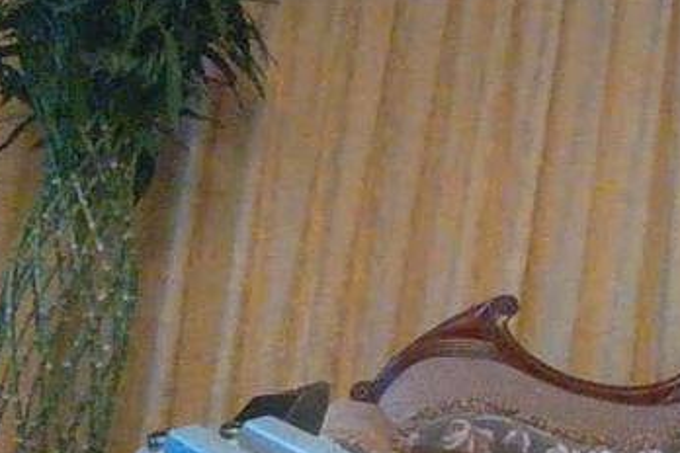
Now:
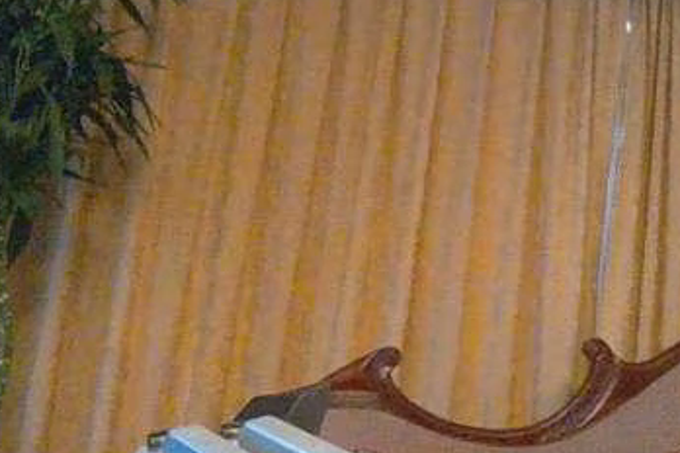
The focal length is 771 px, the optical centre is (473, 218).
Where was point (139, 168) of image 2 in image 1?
[259, 109]
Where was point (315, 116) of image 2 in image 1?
[432, 55]
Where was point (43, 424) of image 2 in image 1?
[172, 360]
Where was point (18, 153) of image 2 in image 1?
[139, 91]
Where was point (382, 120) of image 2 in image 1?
[501, 59]
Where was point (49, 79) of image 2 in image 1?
[167, 16]
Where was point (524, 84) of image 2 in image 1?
[655, 19]
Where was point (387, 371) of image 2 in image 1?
[503, 321]
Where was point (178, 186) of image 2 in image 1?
[296, 129]
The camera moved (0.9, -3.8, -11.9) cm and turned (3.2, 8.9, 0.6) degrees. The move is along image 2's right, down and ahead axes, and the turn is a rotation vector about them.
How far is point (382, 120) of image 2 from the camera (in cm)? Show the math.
Match in image 1: (501, 59)
Lens distortion: small
With the camera's turn undone = (501, 59) rotated by (-3.2, -8.9, -0.6) degrees = (380, 103)
Shift in y = 103 − 120 = -17 px
Pixels from centre = 103 − 218 = -115 px
Depth = (focal length × move down − pixels from centre × move ahead) / shift = (771 × (-3.8) − (-115) × (-11.9)) / (-17) = (-2929.8 − 1368.5) / (-17) = -4298.3 / (-17) = 252.8 cm
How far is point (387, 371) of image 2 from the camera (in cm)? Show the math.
Match in image 1: (503, 321)
Lens distortion: small
With the camera's turn undone = (503, 321) rotated by (-3.2, -8.9, -0.6) degrees = (384, 366)
Shift in y = 366 − 371 = -5 px, too small to triangulate
Depth ≈ 199.2 cm
